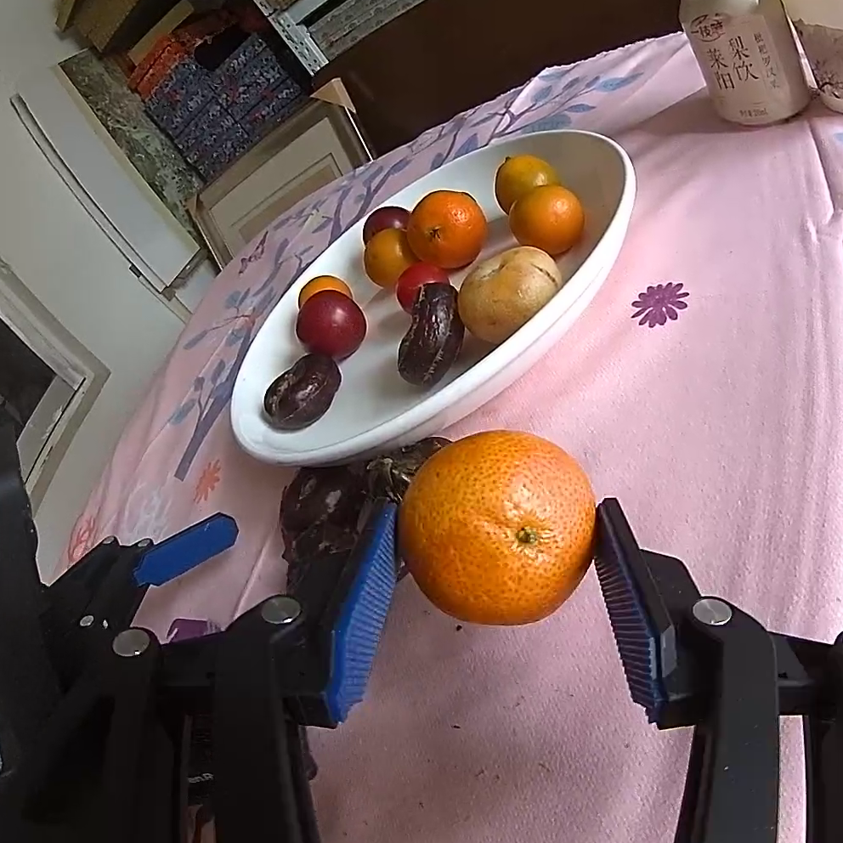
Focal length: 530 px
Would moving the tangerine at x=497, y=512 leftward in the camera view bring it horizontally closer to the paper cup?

no

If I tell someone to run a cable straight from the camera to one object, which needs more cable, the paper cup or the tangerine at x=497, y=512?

the paper cup

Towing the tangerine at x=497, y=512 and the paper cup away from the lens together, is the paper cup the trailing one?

no

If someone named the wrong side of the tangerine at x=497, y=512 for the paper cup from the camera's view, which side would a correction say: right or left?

right

